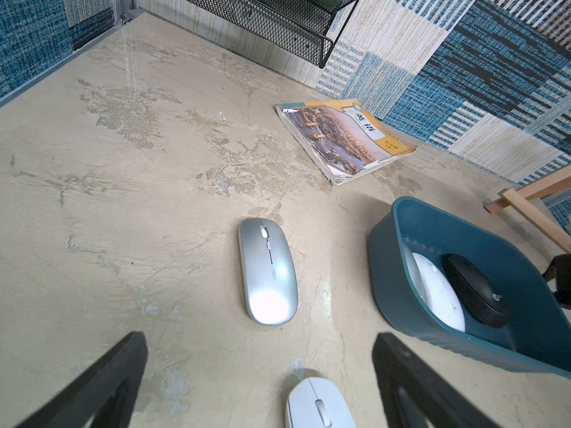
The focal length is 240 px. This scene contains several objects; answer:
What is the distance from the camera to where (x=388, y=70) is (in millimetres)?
553

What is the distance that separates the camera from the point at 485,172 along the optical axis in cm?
67.3

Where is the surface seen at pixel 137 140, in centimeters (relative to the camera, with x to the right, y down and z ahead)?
(-18.6, -8.6, 28.1)

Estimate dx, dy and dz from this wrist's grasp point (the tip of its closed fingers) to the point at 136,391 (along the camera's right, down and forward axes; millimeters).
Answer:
(-46, 13, -11)

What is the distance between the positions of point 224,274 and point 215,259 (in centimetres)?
1.7

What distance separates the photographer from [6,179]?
0.654ft

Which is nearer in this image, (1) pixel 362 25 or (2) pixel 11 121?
(2) pixel 11 121

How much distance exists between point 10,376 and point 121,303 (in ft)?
0.233

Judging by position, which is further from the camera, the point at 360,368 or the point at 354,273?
the point at 354,273

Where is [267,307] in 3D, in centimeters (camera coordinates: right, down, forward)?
(-1.8, 8.1, 22.4)

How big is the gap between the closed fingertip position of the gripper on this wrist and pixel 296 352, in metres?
0.156

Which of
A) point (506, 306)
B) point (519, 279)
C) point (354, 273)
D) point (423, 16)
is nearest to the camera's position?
point (354, 273)

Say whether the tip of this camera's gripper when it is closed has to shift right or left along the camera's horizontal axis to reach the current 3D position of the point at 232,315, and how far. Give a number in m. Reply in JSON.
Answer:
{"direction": "left", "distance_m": 0.041}

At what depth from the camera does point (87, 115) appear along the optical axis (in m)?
0.270

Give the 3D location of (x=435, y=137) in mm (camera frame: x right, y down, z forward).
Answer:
(385, -187, 658)

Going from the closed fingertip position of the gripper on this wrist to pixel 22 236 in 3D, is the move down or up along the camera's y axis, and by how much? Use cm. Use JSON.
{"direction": "up", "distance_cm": 3.0}

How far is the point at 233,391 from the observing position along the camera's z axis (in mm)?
195

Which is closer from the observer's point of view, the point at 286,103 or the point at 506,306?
the point at 506,306

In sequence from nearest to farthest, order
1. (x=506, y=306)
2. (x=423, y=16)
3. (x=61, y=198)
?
(x=61, y=198), (x=506, y=306), (x=423, y=16)

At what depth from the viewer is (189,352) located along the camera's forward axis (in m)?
0.194

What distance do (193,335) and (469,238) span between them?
0.376 meters

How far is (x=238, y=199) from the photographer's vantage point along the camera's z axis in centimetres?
29.7

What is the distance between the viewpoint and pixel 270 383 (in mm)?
209

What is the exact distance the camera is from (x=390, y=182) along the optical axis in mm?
459

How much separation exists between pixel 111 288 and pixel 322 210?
262 mm

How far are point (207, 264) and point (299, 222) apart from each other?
5.20 inches

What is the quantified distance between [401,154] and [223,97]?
0.349 metres
